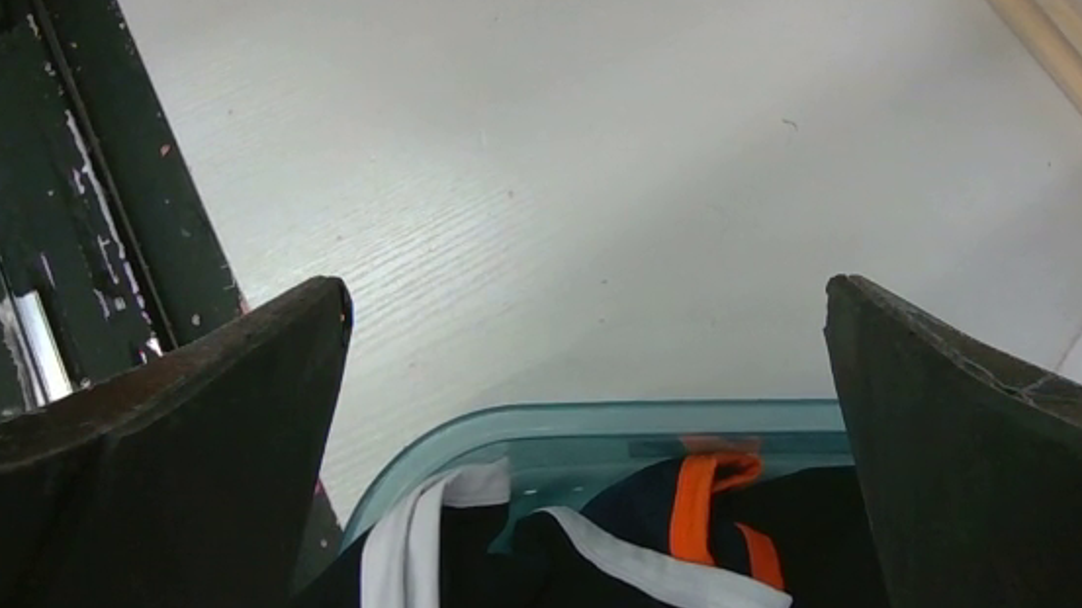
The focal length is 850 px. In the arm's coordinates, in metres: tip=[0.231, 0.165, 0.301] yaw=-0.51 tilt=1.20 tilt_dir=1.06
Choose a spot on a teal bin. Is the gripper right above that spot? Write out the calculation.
Teal bin: at (576, 446)
Going straight down, the gripper lands at: (581, 397)
Gap right in the image ≈ -0.001 m
Gap up in the image ≈ -0.020 m
Image right, in the arm's axes = (cos(yaw), sin(yaw)) = (cos(-0.51), sin(-0.51)) = (0.873, -0.488)
Image up, in the arm's axes = (-sin(yaw), cos(yaw)) = (0.488, 0.873)
Move = gap right × image right + gap up × image up = -0.001 × (0.873, -0.488) + (-0.020) × (0.488, 0.873) = (-0.011, -0.017) m
Goal = tip + move = (0.231, 0.165) + (-0.011, -0.017) = (0.220, 0.148) m
Distance to move = √((-0.011)² + (-0.017)²) = 0.02025 m
Lined up (within 0.02 m)? 0.02025 ≥ 0.02, so no
